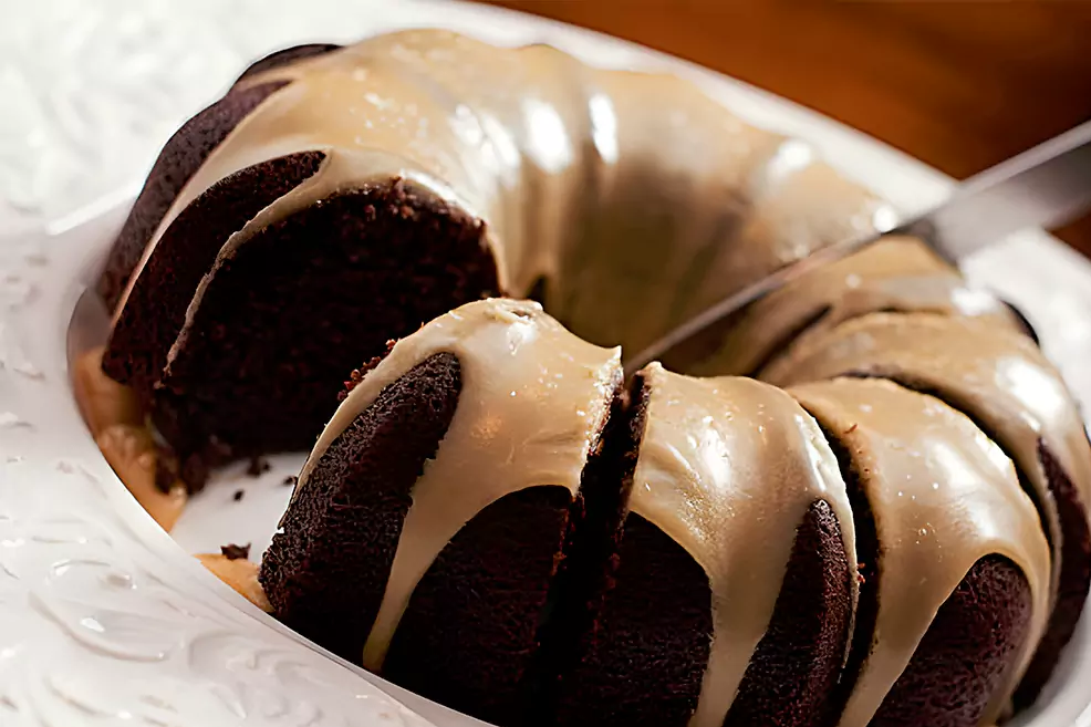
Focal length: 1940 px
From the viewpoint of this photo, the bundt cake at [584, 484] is 16.5 inches away.
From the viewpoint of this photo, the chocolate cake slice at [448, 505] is 16.1 inches away.
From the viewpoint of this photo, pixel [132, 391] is 19.0 inches away.
